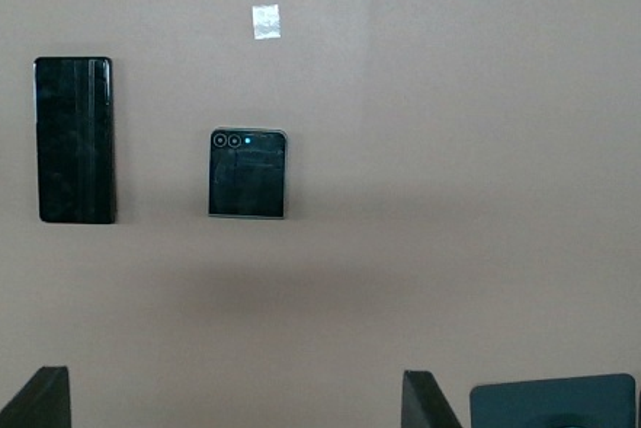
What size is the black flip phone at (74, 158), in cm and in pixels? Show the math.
Physical span ≈ 15.5 cm
Edges: (73, 56), (75, 221)
Span in pixels = sqrt((75 - 73)^2 + (221 - 56)^2) = 165 px
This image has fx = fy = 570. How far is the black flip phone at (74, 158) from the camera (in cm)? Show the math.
Distance from the camera = focal length * physical span / span in pixels = 570 * 15.5 / 165 = 53.5 cm
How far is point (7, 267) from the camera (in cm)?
55.5
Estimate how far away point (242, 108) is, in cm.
52.6
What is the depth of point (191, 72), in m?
0.523
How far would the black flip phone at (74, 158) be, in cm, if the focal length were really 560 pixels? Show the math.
Distance from the camera = focal length * physical span / span in pixels = 560 * 15.5 / 165 = 52.6 cm
